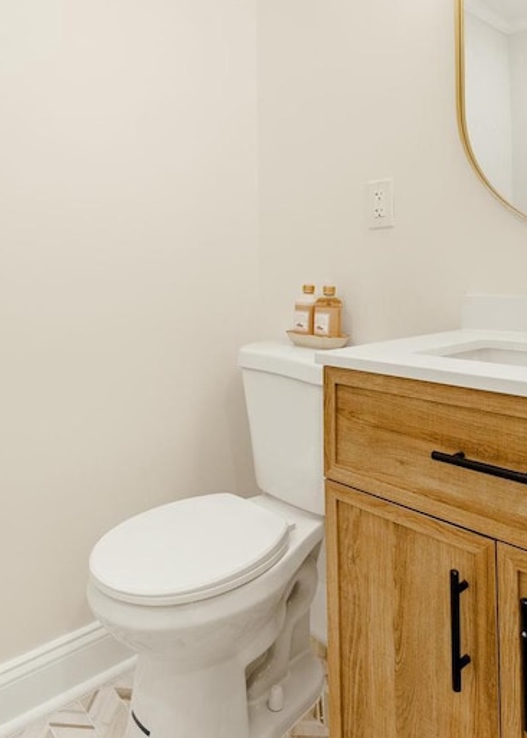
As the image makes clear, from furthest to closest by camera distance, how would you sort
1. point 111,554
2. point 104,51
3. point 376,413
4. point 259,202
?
point 259,202 → point 104,51 → point 111,554 → point 376,413

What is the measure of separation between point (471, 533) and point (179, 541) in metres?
0.71

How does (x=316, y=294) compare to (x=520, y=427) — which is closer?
(x=520, y=427)

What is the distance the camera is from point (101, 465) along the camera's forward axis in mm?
1691

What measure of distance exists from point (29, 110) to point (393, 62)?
90cm

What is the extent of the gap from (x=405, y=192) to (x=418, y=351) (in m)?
0.59

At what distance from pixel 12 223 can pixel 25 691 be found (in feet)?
3.62

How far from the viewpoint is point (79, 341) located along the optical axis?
1618 millimetres

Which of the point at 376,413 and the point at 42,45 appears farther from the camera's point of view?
the point at 42,45

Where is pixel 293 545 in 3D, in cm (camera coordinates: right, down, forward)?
(7, 38, 143)

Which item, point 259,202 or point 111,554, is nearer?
point 111,554

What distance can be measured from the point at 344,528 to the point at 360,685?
24 cm

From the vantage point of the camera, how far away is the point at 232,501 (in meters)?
1.56

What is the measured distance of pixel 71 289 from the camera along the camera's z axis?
1.59 m

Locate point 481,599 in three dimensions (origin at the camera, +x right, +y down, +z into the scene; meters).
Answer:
(0.29, 0.30, 0.83)

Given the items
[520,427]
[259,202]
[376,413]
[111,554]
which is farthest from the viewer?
[259,202]

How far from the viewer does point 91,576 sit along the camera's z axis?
51.1 inches

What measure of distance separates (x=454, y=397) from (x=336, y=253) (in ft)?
3.07

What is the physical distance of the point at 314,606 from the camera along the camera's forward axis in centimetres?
165

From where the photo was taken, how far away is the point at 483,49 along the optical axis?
4.25 ft

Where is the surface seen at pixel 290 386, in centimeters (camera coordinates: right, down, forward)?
(7, 4, 151)

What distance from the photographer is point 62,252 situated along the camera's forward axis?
156 cm

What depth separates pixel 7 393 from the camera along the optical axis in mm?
1515
